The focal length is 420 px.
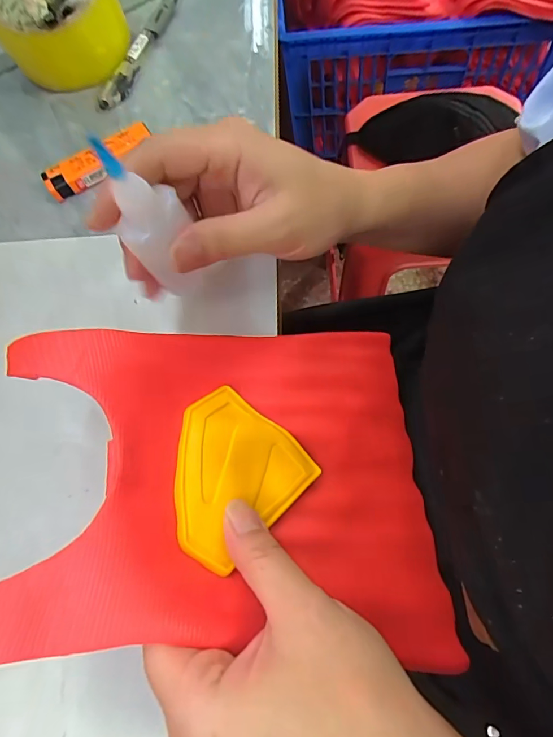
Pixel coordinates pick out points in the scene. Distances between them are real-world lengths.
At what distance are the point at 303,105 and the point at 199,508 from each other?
1050 millimetres

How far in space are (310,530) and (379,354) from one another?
0.418ft

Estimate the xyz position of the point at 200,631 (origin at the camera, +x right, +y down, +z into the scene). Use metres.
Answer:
(-0.027, 0.098, 0.157)

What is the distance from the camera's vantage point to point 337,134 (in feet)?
3.449

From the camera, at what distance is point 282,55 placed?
892mm

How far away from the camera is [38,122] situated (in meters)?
0.347

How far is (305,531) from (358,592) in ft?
0.128

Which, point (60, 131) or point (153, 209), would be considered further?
point (60, 131)

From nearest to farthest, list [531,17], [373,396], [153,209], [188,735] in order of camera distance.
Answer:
[188,735], [153,209], [373,396], [531,17]

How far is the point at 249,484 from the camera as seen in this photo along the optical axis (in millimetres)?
201

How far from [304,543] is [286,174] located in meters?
0.178

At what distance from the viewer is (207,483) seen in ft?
0.637

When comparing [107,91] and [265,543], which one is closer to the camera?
[265,543]

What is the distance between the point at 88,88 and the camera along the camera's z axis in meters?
0.351

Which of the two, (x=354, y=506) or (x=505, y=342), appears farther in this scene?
(x=354, y=506)

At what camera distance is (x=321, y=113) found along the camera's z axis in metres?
1.002

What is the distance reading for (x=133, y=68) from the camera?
0.343 m

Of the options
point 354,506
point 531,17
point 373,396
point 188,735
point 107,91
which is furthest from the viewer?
point 531,17

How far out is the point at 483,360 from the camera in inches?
6.54

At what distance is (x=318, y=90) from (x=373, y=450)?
980 millimetres

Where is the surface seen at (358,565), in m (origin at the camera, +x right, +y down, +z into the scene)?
(0.043, 0.101, 0.209)

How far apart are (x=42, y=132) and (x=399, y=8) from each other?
32.72 inches

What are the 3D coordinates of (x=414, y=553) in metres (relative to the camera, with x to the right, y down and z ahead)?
(0.078, 0.103, 0.225)
